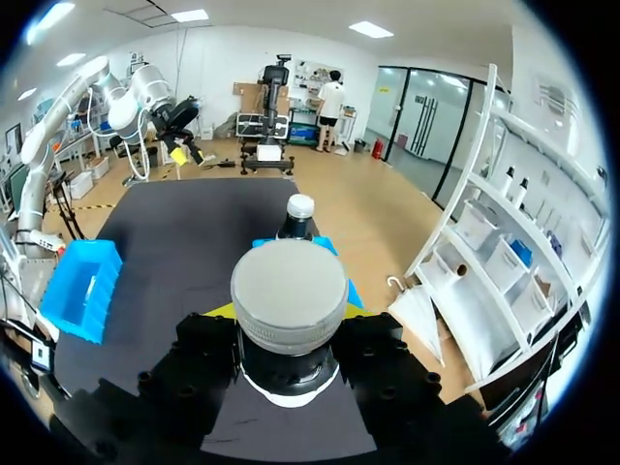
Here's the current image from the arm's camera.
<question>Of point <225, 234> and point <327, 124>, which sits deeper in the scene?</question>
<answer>Point <327, 124>.</answer>
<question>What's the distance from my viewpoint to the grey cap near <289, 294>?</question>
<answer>6 cm.</answer>
